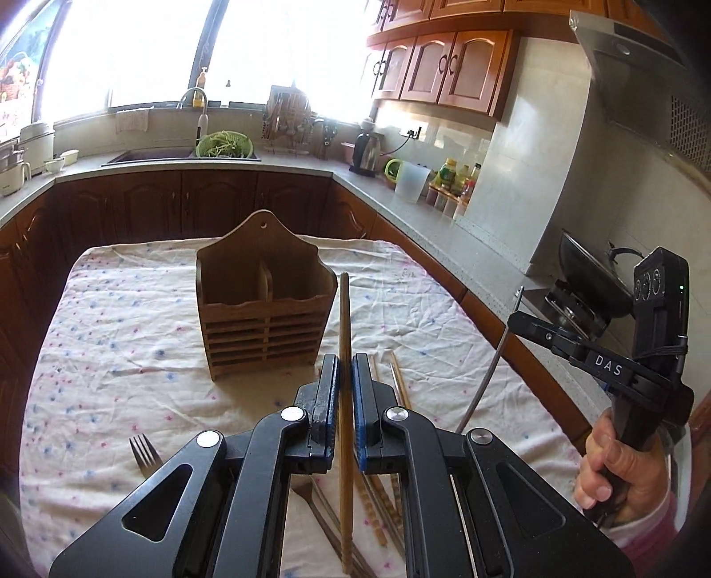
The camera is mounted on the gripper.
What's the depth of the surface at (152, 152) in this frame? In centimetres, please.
113.0 cm
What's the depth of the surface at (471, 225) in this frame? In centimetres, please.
94.4 cm
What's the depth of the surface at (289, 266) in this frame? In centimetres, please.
32.0 cm
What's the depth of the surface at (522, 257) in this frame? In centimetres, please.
75.7 cm
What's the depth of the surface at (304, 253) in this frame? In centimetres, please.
32.2 cm
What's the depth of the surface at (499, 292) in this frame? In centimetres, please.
57.6 cm
